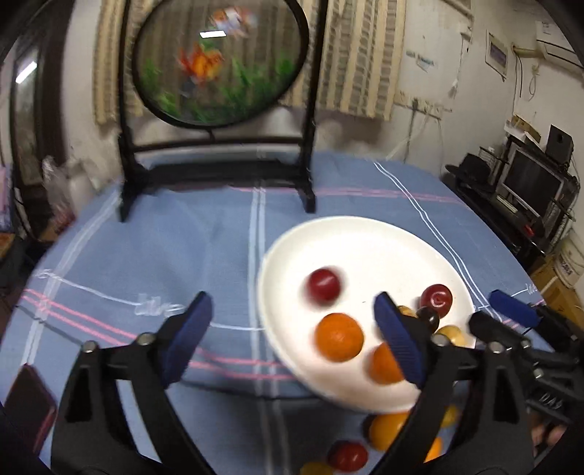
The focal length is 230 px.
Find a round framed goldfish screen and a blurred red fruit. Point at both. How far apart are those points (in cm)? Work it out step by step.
Round framed goldfish screen: at (219, 62), depth ≈ 26.7 cm
Blurred red fruit: at (324, 286), depth ≈ 20.5 cm
Gap across the image ≈ 35.0 cm
Depth gap = 26.7 − 20.5 = 6.2 cm
Total distance = √(gap across the image² + depth gap²) = √(35.0² + 6.2²) = 35.5 cm
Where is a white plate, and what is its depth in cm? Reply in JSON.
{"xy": [369, 238], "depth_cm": 30.5}
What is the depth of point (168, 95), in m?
0.28
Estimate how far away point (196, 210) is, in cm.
34.1
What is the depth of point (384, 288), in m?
0.25
